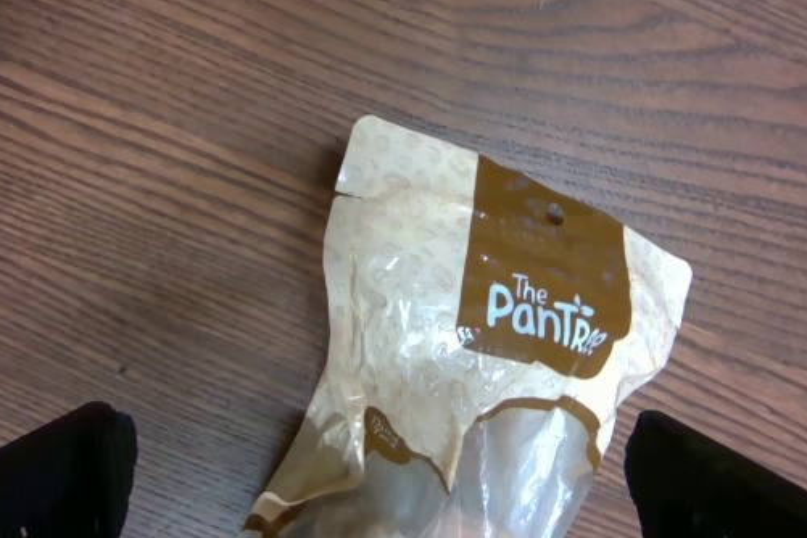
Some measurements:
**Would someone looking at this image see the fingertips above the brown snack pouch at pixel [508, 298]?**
no

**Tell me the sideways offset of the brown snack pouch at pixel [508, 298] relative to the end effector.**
right: 1.6 inches

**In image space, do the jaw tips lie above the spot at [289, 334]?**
no

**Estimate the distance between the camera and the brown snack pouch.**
6.2 inches

